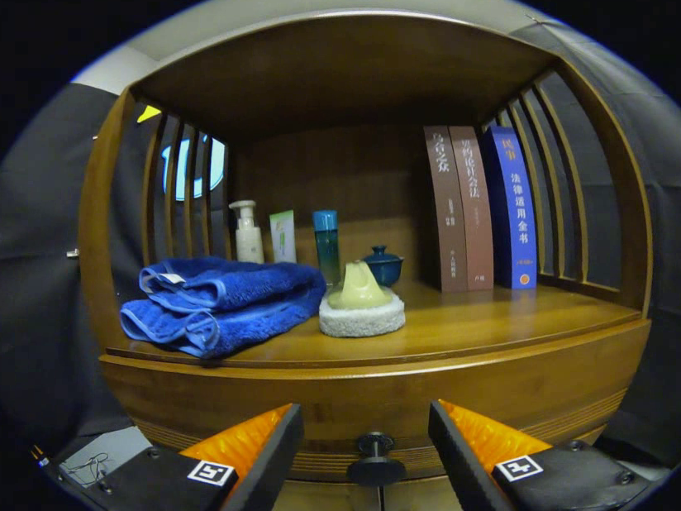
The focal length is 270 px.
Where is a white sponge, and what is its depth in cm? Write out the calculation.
Pixel: (378, 320)
Opposite edges: (319, 319), (403, 313)
Size in the image = √((403 - 319)² + (319 - 313)²) = 84 px
Physical size ≈ 7.0 cm
Depth = focal length · physical size / size in the image = 270 · 7.0 / 84 = 22.5 cm
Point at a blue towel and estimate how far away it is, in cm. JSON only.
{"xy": [221, 305], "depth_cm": 19.2}
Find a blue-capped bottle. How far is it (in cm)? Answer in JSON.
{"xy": [327, 245], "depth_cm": 41.6}
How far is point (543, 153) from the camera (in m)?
0.271
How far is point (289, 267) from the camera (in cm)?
27.9
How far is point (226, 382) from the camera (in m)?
0.160
